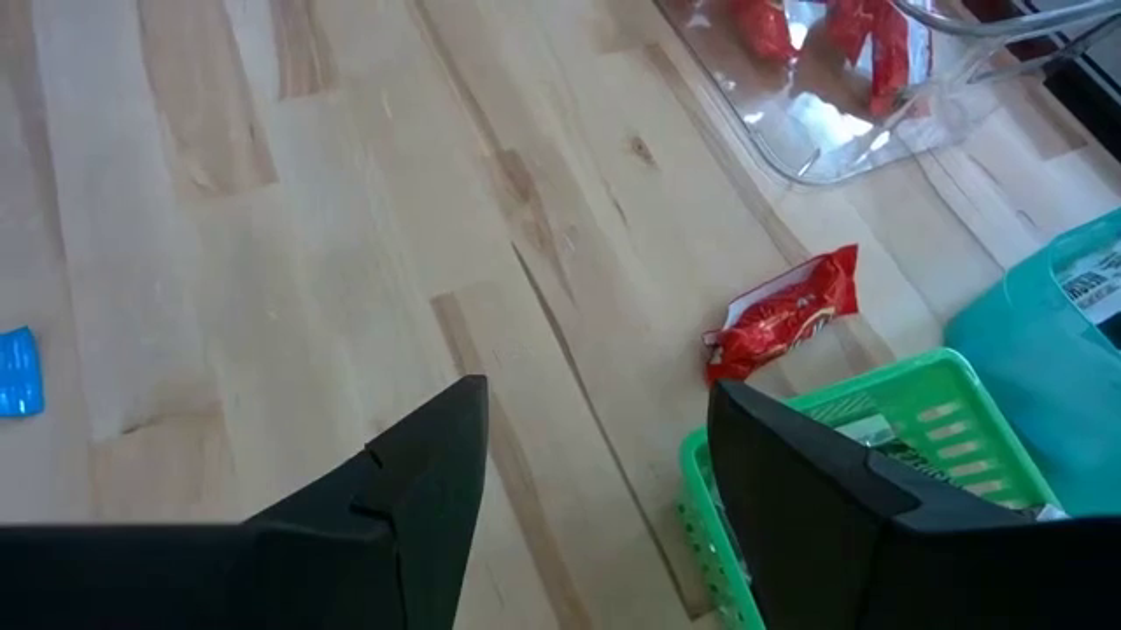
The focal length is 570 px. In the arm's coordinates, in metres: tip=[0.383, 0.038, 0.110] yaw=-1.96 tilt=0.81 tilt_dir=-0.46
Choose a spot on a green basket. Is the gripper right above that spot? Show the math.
Green basket: pixel (923, 391)
Spot straight below the gripper: (565, 498)
Gap right in the image: about 0.129 m
Gap up in the image: about 0.033 m
Image right, in the arm's axes = (cos(yaw), sin(yaw)) = (cos(-1.96), sin(-1.96)) = (-0.379, -0.925)
Image up, in the arm's axes = (-sin(yaw), cos(yaw)) = (0.925, -0.379)
Move = gap right * image right + gap up * image up = 0.129 * (-0.379, -0.925) + 0.033 * (0.925, -0.379) = (-0.018, -0.132) m
New position = tip + move = (0.383, 0.038) + (-0.018, -0.132) = (0.365, -0.094) m
Distance to move = sqrt((-0.018)^2 + (-0.132)^2) = 0.133 m
Lined up (within 0.02 m)? 0.133 >= 0.02, so no
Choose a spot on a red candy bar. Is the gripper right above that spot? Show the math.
Red candy bar: pixel (776, 315)
Spot straight below the gripper: (565, 498)
Gap right in the image: about 0.089 m
Gap up in the image: about 0.073 m
Image right, in the arm's axes = (cos(yaw), sin(yaw)) = (cos(-1.96), sin(-1.96)) = (-0.379, -0.925)
Image up, in the arm's axes = (-sin(yaw), cos(yaw)) = (0.925, -0.379)
Move = gap right * image right + gap up * image up = 0.089 * (-0.379, -0.925) + 0.073 * (0.925, -0.379) = (0.034, -0.110) m
New position = tip + move = (0.383, 0.038) + (0.034, -0.110) = (0.417, -0.072) m
Distance to move = sqrt(0.034^2 + (-0.110)^2) = 0.115 m
Lined up (within 0.02 m)? 0.115 >= 0.02, so no
